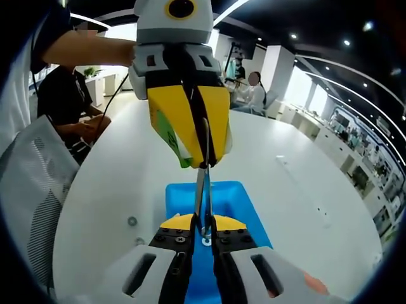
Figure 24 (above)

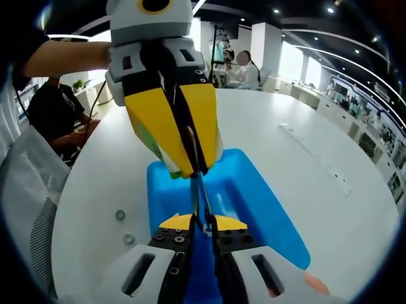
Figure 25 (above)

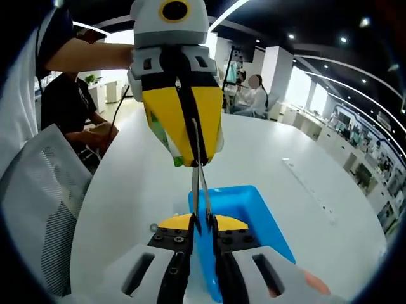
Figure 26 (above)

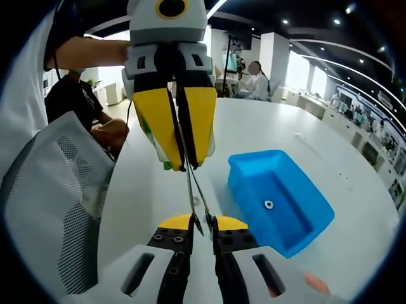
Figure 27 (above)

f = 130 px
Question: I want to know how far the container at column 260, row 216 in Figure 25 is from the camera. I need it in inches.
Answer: Approx. 5.3 inches

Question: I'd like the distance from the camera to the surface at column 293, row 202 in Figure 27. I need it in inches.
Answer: Approx. 7.4 inches

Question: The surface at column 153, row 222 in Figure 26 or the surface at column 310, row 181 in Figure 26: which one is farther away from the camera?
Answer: The surface at column 310, row 181 in Figure 26

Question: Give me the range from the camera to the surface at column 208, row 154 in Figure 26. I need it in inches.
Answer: Approx. 2.7 inches

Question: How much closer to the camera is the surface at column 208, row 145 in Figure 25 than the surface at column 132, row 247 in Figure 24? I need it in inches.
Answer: 2.8 inches

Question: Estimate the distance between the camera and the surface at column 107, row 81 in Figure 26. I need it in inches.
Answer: Approx. 103.1 inches

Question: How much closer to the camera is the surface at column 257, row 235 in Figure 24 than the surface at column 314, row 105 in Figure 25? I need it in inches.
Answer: 73.5 inches

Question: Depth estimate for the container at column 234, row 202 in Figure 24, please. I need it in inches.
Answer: Approx. 8.5 inches

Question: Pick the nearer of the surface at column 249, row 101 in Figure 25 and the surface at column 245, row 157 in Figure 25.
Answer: The surface at column 245, row 157 in Figure 25

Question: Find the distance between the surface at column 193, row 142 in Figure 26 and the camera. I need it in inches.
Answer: Approx. 2.8 inches

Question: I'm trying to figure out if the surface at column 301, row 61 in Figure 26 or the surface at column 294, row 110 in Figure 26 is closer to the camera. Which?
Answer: The surface at column 294, row 110 in Figure 26

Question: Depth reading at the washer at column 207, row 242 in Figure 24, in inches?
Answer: Approx. 6.5 inches

